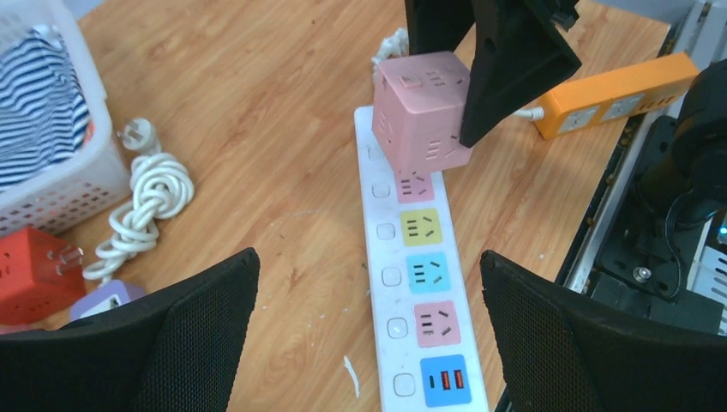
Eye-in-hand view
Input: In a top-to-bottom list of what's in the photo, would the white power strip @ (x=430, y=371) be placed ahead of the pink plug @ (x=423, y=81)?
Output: no
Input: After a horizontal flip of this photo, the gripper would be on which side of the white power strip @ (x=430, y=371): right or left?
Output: right
